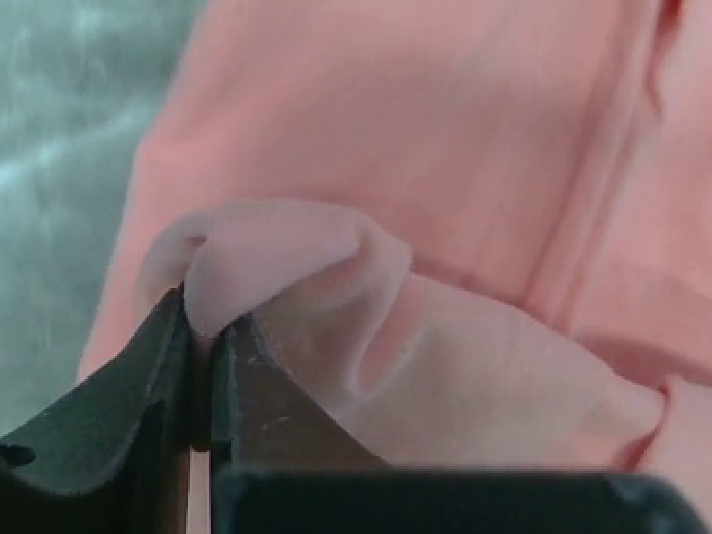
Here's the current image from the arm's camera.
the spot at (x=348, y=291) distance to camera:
7 inches
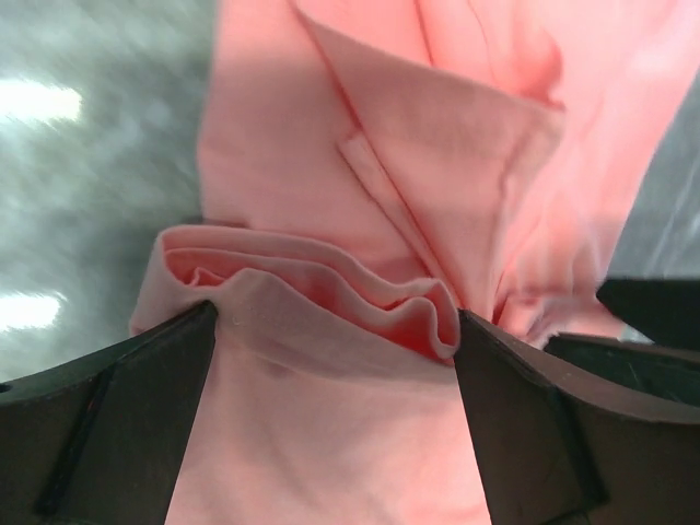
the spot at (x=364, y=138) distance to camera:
6 inches
